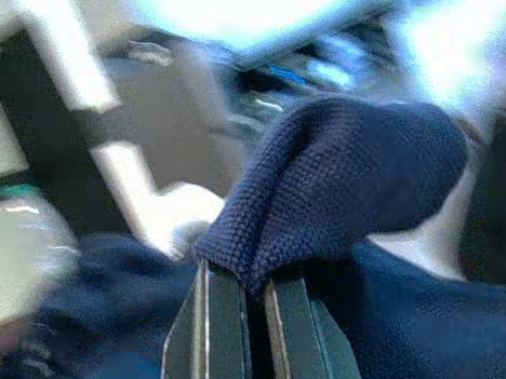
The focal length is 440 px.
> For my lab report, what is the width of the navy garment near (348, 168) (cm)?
3.1 cm.
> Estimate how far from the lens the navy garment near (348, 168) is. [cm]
9.0 cm.
